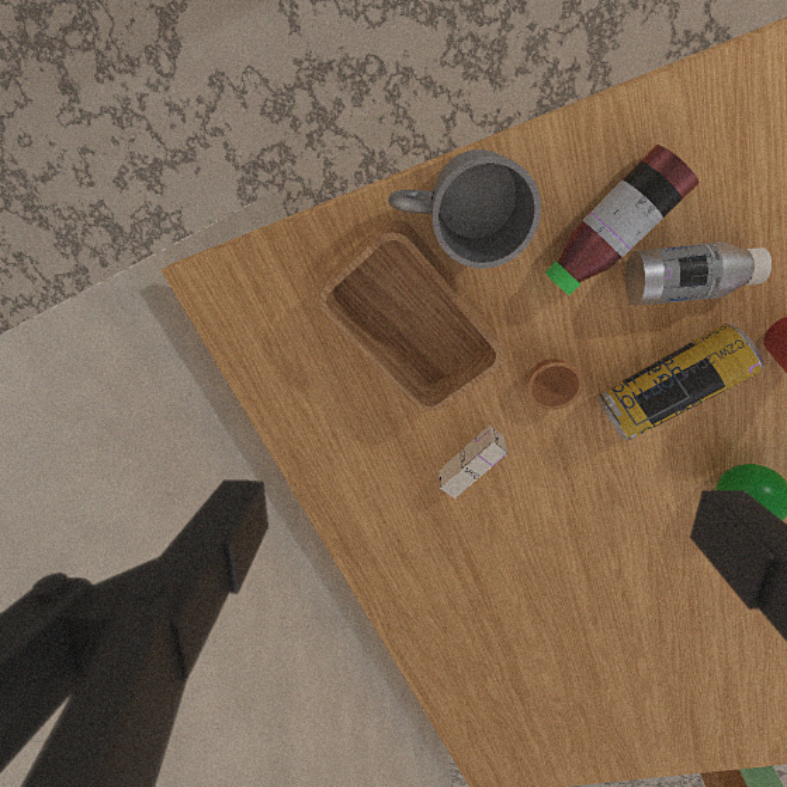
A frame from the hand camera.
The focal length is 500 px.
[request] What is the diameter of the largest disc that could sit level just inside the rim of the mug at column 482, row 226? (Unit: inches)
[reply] 2.7 inches
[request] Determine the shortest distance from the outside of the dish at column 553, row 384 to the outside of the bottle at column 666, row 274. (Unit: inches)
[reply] 2.9 inches
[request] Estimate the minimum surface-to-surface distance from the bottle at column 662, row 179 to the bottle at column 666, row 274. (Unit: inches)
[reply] 0.3 inches
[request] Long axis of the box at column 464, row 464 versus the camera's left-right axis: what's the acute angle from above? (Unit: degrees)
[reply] 52 degrees
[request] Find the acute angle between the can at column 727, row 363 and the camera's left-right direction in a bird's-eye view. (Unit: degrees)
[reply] 39 degrees
